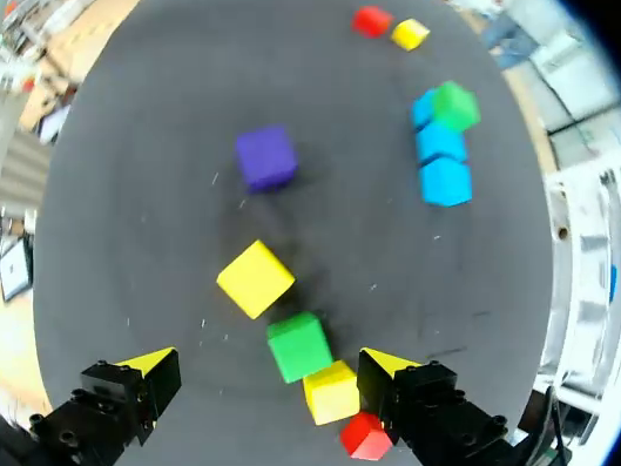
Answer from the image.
Q1. Poking the red cube located at x=365, y=440 so it drifts toward the purple cube located at x=268, y=164: right or left side, as the camera sees it? Answer in JSON.
A1. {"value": "right"}

Q2. If the image were rotated 90 degrees clockwise, would the yellow cube located at x=255, y=278 be below or above the red cube located at x=365, y=440? Answer in JSON.
A2. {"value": "above"}

